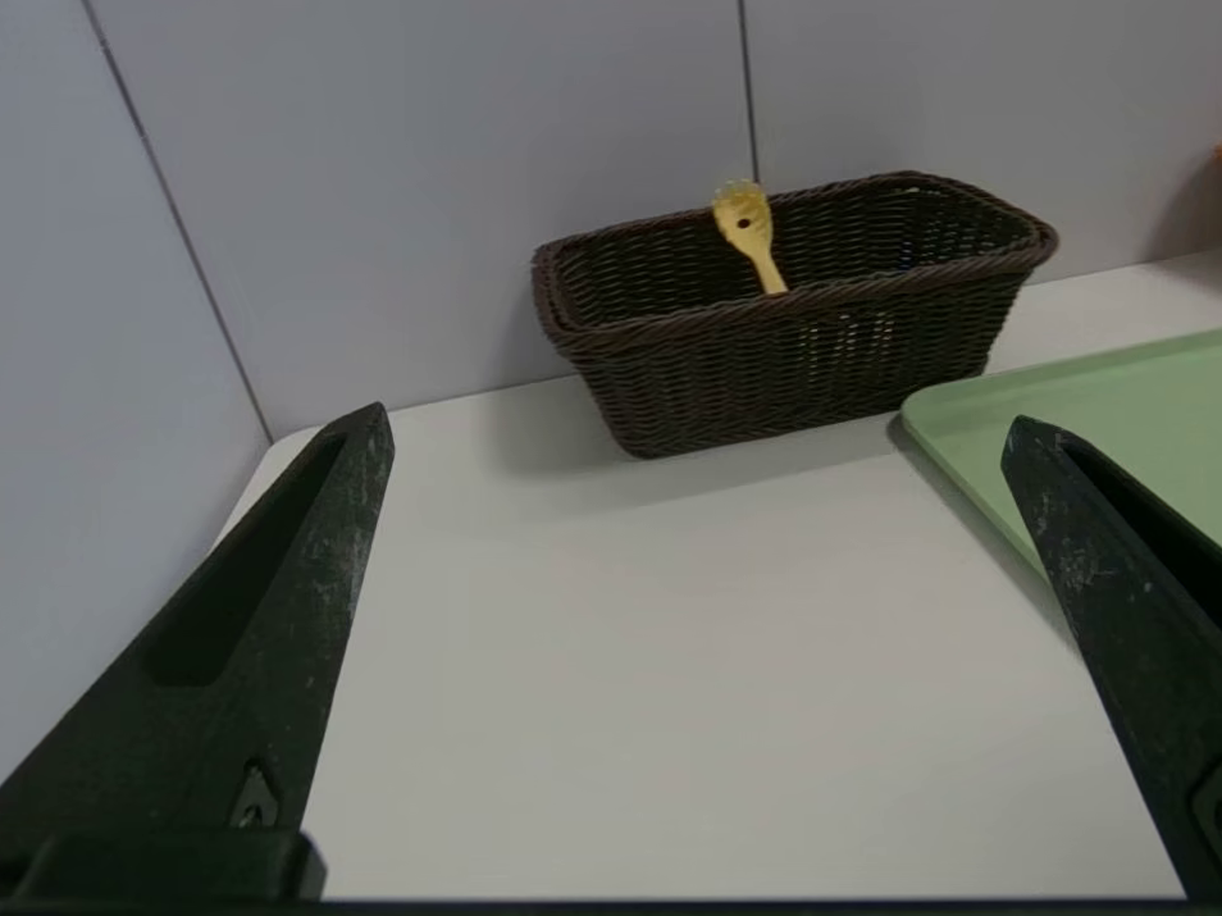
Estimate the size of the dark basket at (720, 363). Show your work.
Actual size ≈ 25.8 cm
Edges: (564, 355), (1039, 264)
Apparent size = √((1039 - 564)² + (355 - 264)²) = 484 px
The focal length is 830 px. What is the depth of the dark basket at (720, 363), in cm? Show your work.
Distance = focal length × actual size / apparent size = 830 × 25.8 / 484 = 44.2 cm
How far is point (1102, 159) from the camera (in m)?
0.620
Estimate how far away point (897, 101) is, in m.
0.584
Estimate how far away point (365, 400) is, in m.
0.642
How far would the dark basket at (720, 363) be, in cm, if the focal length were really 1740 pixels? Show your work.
Distance = focal length × actual size / apparent size = 1740 × 25.8 / 484 = 92.8 cm
